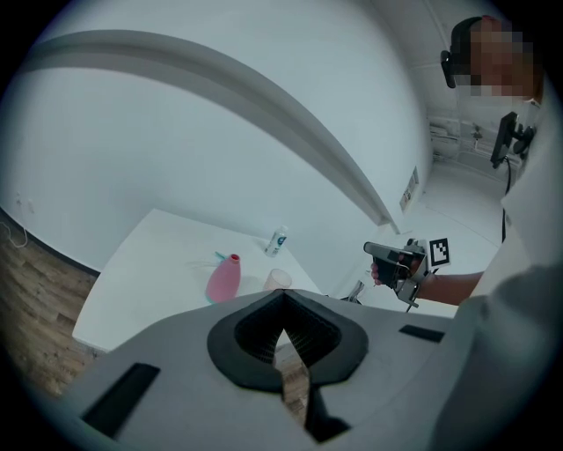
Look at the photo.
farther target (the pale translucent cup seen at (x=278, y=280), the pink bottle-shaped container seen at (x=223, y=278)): the pale translucent cup
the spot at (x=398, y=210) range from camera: 1327 mm
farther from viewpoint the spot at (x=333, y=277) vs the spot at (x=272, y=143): the spot at (x=333, y=277)
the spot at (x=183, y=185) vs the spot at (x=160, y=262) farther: the spot at (x=183, y=185)
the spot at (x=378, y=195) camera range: 997 mm
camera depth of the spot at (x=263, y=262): 601 mm
